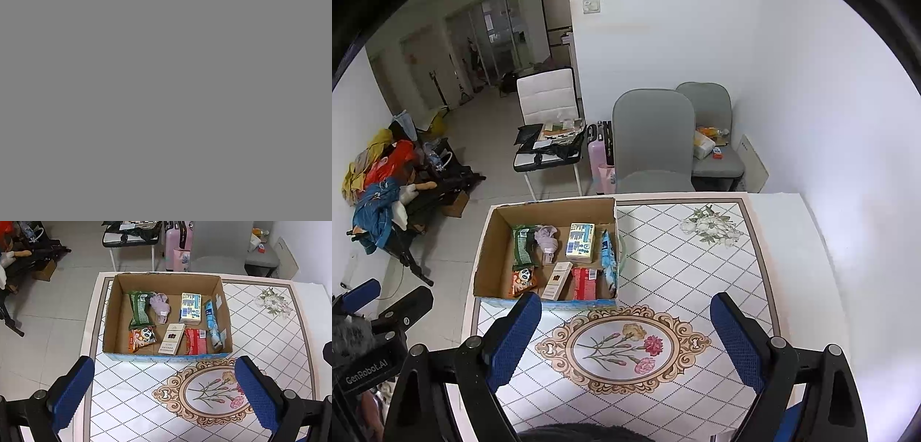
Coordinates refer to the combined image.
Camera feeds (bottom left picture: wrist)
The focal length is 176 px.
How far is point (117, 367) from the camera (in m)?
0.495
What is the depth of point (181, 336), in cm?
51.0
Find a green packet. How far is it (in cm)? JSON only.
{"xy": [138, 312], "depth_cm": 52.7}
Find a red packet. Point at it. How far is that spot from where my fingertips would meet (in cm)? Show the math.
Where the fingertips would meet: pixel (163, 351), depth ≈ 13.1 cm
Red packet: pixel (196, 342), depth ≈ 49.8 cm
Forward = object depth - fingertip depth = 49.8 - 13.1 = 36.7 cm
Right of the fingertips ≈ 9.5 cm
Down from the fingertips ≈ 7.1 cm
Total distance = sqrt(forward^2 + right^2 + down^2) = sqrt(36.7^2 + 9.5^2 + 7.1^2) = 38.6 cm
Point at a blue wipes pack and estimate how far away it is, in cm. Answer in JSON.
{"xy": [212, 324], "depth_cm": 53.4}
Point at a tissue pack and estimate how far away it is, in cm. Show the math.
Pixel: (190, 309)
Opposite edges: (180, 308), (201, 309)
Size in pixels = sqrt((201 - 180)^2 + (309 - 308)^2) = 21 px
Physical size ≈ 6.5 cm
Distance = focal length * physical size / size in pixels = 176 * 6.5 / 21 = 54.5 cm
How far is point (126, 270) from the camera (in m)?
1.614
